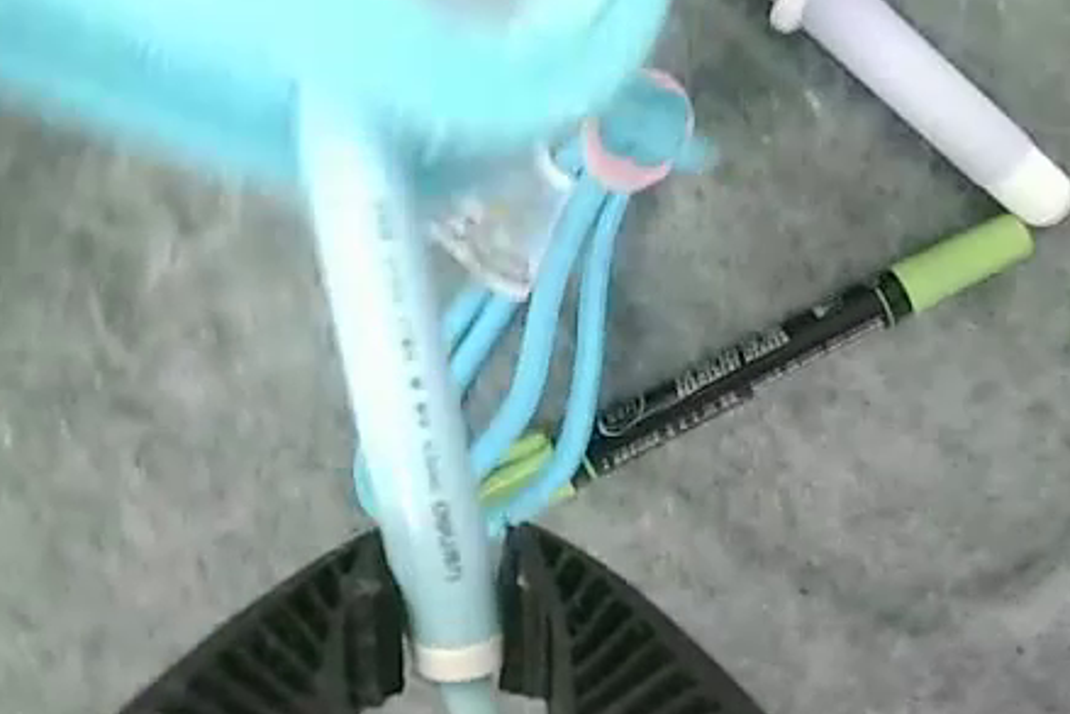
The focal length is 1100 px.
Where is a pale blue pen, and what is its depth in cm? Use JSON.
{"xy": [391, 344], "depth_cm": 11.8}
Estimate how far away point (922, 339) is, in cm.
22.4
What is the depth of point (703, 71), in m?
0.209
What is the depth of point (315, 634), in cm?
11.2
